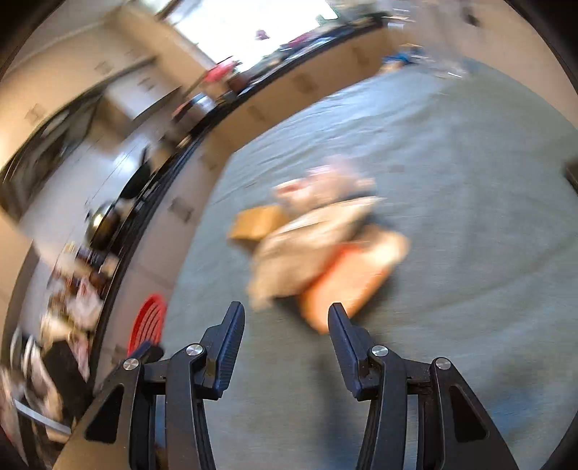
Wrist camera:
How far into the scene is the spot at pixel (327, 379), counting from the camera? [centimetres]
13.6 centimetres

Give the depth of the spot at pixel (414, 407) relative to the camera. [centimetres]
8.7 centimetres

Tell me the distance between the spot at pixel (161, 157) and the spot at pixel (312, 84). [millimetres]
1332 millimetres

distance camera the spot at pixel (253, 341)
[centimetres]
19.6 centimetres

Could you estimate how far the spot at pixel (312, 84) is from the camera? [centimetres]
106.6 centimetres

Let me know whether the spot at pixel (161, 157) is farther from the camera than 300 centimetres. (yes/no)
no

